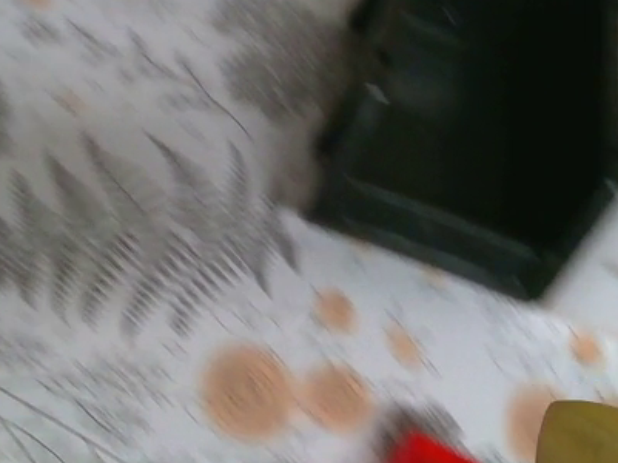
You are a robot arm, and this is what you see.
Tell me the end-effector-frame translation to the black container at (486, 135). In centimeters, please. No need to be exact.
right: 14, down: 4, forward: 26
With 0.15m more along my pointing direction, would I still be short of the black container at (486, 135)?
Yep
